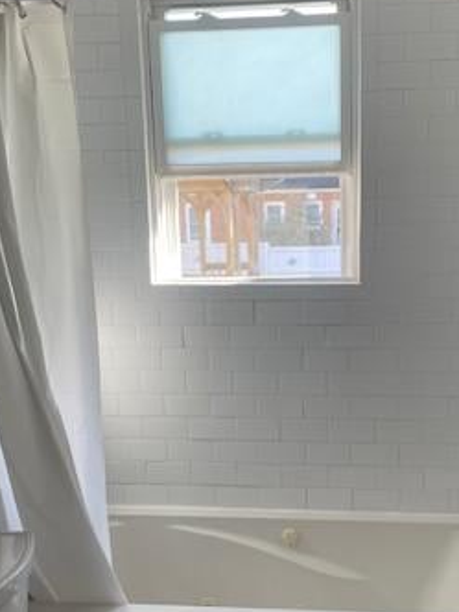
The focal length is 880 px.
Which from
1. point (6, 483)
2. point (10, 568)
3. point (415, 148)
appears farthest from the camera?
point (415, 148)

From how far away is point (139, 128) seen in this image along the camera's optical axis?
10.5 feet

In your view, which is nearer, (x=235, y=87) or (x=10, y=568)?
(x=10, y=568)

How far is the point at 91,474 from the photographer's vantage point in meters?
2.38

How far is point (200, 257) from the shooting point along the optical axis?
326 centimetres

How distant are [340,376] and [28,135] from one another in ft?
4.64

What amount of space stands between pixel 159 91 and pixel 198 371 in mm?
1004

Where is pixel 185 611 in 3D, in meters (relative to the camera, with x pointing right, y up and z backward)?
(-0.12, -0.81, -2.29)

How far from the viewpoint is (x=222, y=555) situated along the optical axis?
124 inches

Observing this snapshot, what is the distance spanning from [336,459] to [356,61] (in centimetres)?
140

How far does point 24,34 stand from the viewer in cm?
226

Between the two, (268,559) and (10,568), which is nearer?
(10,568)

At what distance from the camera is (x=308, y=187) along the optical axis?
3.16 metres

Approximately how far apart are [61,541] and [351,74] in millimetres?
1816

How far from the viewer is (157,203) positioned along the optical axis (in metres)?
3.25

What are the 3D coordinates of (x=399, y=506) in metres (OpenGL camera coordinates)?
(0.62, -0.73, -3.15)

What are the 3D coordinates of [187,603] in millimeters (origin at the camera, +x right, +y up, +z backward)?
(-153, -1063, -3074)

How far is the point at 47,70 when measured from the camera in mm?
2282

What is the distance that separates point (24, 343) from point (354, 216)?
1391 millimetres

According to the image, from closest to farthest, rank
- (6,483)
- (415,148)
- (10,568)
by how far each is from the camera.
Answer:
(10,568), (6,483), (415,148)

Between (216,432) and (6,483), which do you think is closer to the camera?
(6,483)

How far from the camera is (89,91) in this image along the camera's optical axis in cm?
322

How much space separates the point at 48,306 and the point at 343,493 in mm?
1428
